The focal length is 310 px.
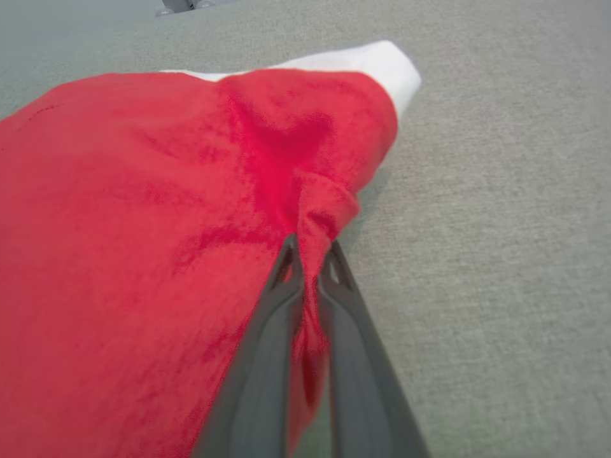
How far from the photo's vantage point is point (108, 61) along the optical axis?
22.5 cm

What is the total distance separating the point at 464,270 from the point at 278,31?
201 mm

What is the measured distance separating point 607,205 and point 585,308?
0.167 ft

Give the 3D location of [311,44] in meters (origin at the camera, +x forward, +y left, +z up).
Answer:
(0.201, -0.004, 0.121)

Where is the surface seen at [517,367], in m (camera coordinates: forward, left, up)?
(0.103, -0.073, -0.048)

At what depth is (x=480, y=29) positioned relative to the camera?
0.628 feet

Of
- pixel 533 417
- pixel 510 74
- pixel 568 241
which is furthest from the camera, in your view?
pixel 510 74

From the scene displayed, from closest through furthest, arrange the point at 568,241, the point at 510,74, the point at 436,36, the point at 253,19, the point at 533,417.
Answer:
the point at 533,417 < the point at 568,241 < the point at 510,74 < the point at 436,36 < the point at 253,19

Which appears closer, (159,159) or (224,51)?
(159,159)

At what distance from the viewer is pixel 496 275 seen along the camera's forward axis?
11.8 cm

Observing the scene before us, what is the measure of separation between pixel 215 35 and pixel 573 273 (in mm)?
257

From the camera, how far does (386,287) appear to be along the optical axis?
0.120 meters

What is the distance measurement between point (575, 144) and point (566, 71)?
5.8 centimetres

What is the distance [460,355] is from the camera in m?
0.107

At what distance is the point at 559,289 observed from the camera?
0.368ft

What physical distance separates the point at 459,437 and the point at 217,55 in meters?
0.243

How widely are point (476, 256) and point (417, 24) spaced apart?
16.8 cm

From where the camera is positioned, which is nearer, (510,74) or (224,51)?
(510,74)

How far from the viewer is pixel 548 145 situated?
14.3 centimetres

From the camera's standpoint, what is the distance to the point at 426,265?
122 millimetres

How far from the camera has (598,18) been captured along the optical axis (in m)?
0.190

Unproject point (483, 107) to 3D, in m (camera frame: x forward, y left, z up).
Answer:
(0.158, -0.094, 0.064)

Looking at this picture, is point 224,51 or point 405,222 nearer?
point 405,222
